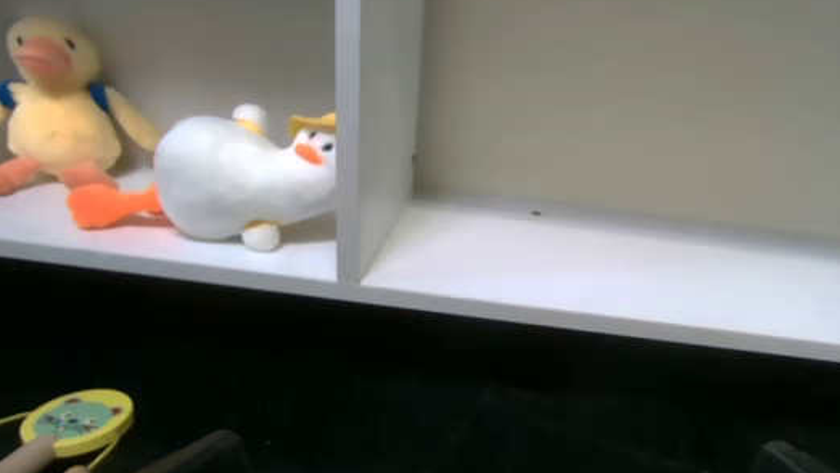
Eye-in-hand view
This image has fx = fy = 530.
### Which horizontal direction, as seen in the wrist camera image, should the white plush duck at pixel [245, 172] be moved so it's aligned with the gripper?
Right.

### To get the yellow plush duck at pixel [53, 94] to the horizontal middle of the wrist-camera image, which way does it need to be moved sideways?
Right.

### Is the white plush duck at pixel [245, 172] down or up from the yellow plush duck at pixel [53, 94], going by the image?
Down.

### Would a 10 centimeters forward shift leave the gripper's fingertips short of the white plush duck at pixel [245, 172]?
Yes.

